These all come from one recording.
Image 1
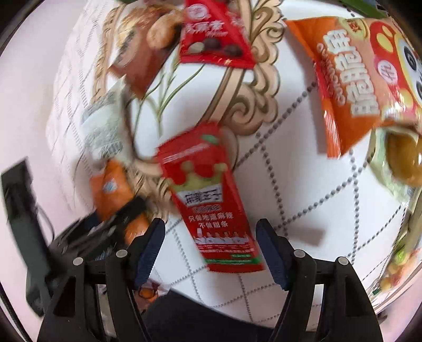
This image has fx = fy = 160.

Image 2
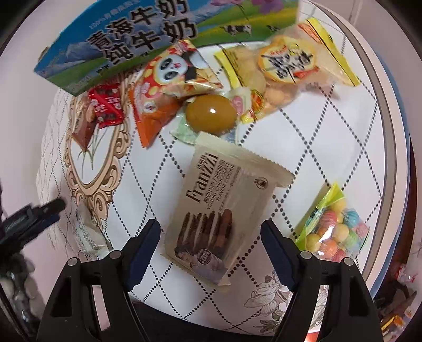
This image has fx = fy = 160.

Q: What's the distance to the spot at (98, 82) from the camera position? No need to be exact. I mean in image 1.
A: 5 inches
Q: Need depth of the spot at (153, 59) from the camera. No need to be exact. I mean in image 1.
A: 4 inches
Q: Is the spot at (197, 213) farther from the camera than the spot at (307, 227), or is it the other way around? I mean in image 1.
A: the spot at (197, 213)
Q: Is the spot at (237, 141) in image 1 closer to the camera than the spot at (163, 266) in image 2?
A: yes
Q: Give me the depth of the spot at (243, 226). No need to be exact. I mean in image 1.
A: 4 inches
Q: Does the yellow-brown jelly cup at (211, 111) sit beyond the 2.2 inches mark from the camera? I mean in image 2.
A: yes
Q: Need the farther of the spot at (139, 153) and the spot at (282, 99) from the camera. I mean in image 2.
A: the spot at (139, 153)
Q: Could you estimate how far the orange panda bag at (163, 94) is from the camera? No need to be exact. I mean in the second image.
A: 4 inches
